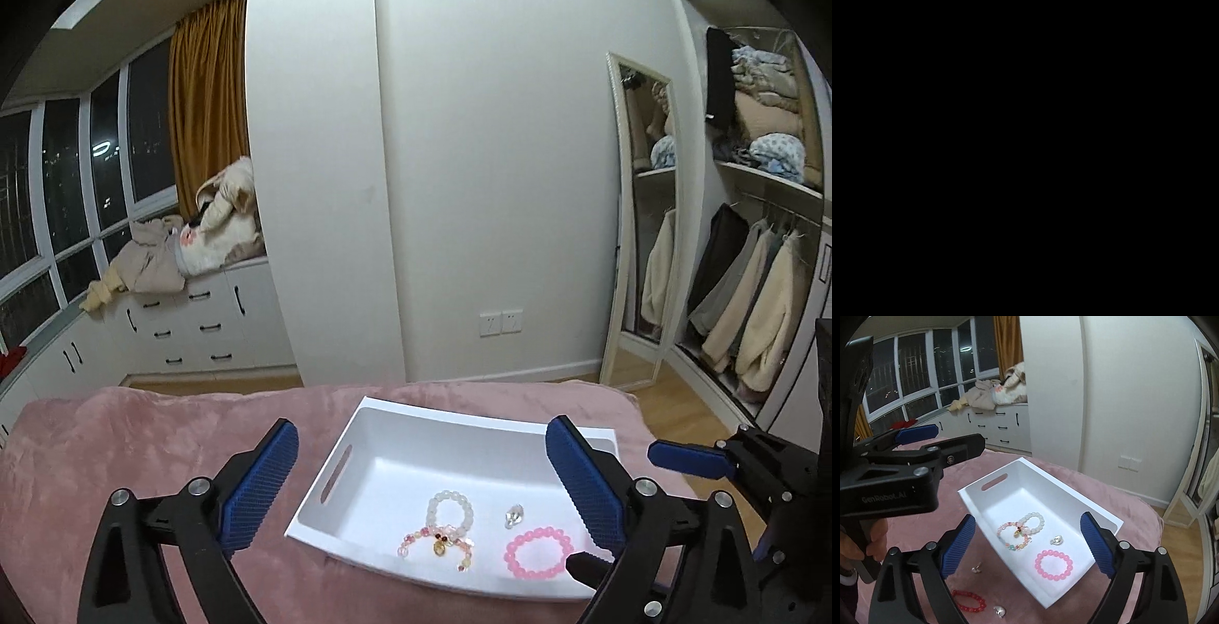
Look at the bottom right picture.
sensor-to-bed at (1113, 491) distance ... 379 mm
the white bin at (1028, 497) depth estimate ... 409 mm
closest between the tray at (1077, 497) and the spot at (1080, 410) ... The tray at (1077, 497)
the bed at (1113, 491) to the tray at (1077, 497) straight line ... 192 mm
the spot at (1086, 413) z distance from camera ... 880 mm
